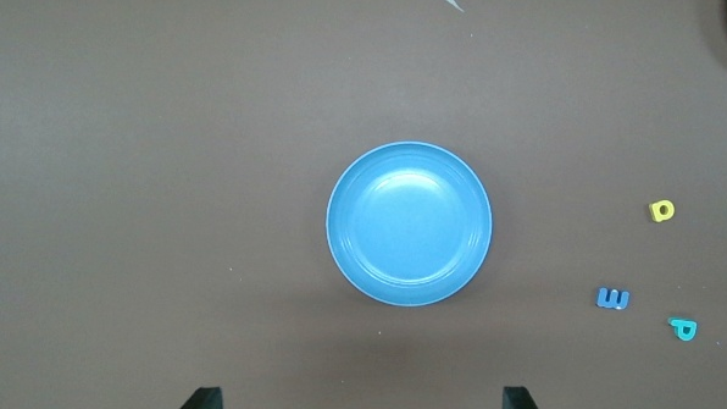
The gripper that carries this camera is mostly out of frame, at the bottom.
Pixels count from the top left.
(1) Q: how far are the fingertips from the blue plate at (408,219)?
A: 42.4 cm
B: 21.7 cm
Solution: A: 42.4 cm
